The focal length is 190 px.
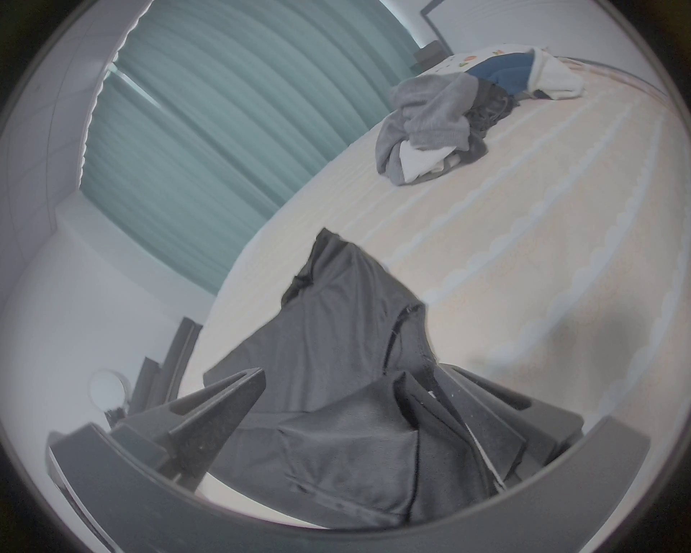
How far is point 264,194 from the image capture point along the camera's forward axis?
1.43 metres

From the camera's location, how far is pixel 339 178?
61.8 cm

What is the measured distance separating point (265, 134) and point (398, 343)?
159.5 cm

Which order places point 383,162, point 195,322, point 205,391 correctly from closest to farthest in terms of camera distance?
point 205,391
point 383,162
point 195,322

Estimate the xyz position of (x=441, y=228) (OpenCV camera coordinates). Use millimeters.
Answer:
(112, -55, 197)

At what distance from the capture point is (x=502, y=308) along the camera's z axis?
116mm

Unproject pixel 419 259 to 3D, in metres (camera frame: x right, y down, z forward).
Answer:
(0.082, -0.019, 0.196)

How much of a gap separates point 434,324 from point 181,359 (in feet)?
8.21

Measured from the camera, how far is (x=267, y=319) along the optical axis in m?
0.37

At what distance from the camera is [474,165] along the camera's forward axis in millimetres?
210

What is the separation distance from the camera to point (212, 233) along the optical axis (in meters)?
1.64

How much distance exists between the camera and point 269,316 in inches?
14.56

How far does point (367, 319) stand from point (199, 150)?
1.85 metres

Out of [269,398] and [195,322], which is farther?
[195,322]

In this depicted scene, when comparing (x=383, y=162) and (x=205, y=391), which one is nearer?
(x=205, y=391)

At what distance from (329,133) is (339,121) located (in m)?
0.12

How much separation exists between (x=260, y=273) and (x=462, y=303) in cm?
60.3

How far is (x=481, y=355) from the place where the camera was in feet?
0.36

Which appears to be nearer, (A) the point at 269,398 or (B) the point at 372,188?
(A) the point at 269,398

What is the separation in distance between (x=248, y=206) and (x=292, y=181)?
1.535ft

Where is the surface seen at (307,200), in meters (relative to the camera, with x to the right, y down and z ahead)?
(-0.157, -0.322, 0.749)

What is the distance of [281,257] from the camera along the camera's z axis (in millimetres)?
529

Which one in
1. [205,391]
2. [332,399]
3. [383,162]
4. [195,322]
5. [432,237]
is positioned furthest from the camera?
[195,322]
